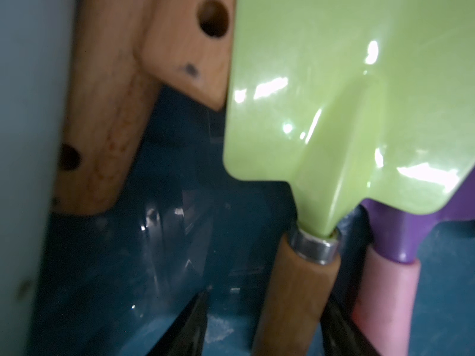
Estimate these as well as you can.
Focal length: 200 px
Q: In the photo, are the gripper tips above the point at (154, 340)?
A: yes
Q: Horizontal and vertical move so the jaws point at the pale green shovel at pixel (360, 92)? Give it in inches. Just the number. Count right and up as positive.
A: +0.9, +3.2
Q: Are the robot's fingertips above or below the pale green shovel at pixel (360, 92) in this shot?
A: below
